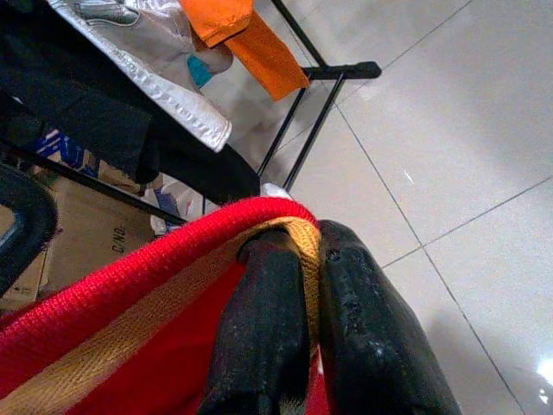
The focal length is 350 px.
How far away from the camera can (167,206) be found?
1283 mm

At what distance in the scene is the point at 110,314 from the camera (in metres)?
0.078

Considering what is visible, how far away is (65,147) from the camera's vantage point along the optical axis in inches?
47.57

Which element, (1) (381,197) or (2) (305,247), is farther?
(1) (381,197)

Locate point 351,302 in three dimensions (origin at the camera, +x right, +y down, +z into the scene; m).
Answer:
(0.013, 0.018, 0.062)

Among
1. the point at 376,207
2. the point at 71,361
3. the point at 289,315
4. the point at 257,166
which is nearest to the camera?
the point at 289,315

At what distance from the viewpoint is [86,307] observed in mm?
75

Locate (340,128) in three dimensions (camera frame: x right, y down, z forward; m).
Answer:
(0.184, -0.214, 0.990)

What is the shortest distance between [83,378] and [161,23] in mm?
717

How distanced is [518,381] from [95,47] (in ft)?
2.987

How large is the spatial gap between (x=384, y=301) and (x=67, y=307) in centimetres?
6.6

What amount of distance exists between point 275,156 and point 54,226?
42.05 inches

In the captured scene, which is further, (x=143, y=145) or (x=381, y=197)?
(x=381, y=197)

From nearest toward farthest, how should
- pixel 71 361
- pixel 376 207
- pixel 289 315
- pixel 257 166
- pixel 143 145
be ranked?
1. pixel 289 315
2. pixel 71 361
3. pixel 143 145
4. pixel 376 207
5. pixel 257 166

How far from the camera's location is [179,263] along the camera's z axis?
3.17 inches

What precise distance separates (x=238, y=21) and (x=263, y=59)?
0.701 ft

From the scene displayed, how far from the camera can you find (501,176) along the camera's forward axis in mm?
685

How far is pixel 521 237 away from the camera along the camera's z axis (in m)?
0.628

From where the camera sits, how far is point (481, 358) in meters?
0.601

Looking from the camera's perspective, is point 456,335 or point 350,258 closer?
point 350,258

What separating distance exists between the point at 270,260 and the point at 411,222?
755mm

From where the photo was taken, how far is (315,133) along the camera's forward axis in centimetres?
104.1

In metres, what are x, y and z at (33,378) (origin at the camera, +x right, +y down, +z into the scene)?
(-0.055, 0.040, 0.079)
